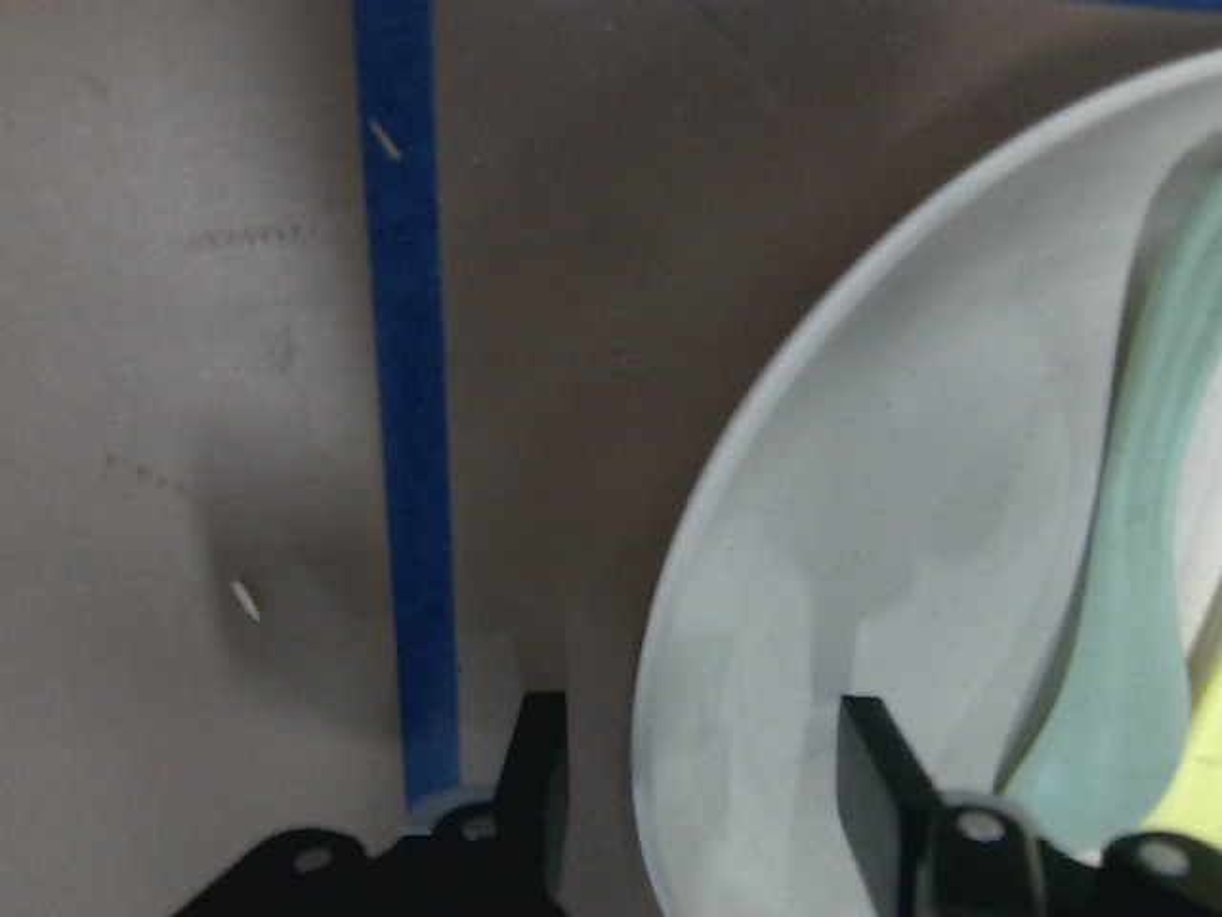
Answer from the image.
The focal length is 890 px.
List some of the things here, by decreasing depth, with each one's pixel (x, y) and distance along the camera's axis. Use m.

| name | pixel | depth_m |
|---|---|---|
| light green spoon | [1110, 744] | 0.185 |
| white plate | [898, 505] | 0.156 |

